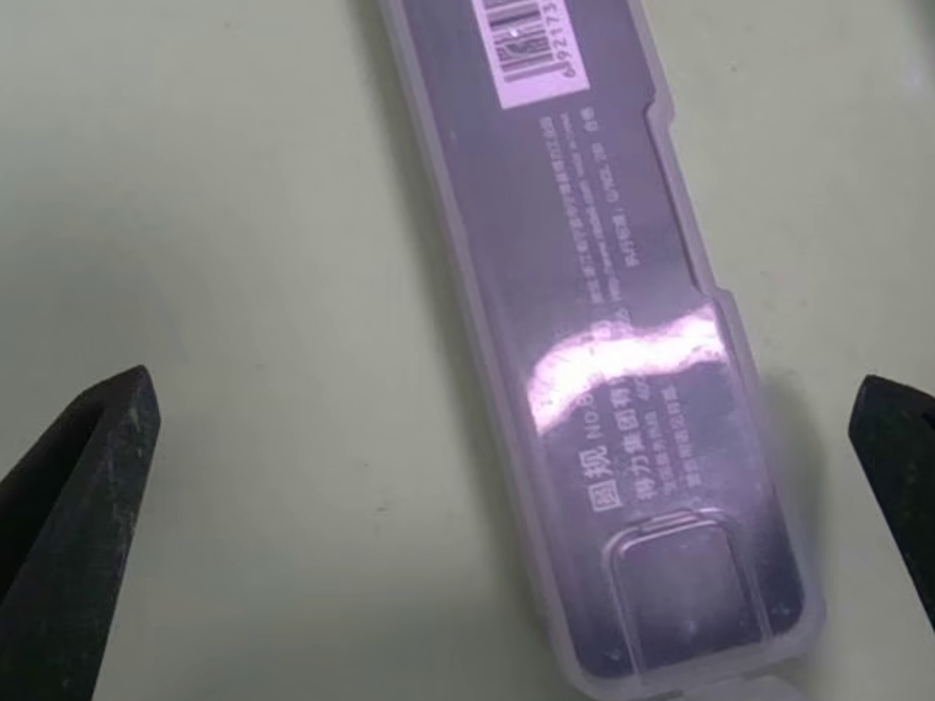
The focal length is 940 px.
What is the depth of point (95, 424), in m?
0.108
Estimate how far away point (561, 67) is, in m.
0.134
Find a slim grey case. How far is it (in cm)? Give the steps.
Pixel: (605, 330)
Edge pixels: (475, 346), (713, 278)
Span in the image = √((713 - 475)² + (346 - 278)²) = 248 px
Physical span ≈ 3.4 cm
Distance from the camera = focal length · physical span / span in the image = 940 · 3.4 / 248 = 12.9 cm
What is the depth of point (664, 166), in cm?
13.1
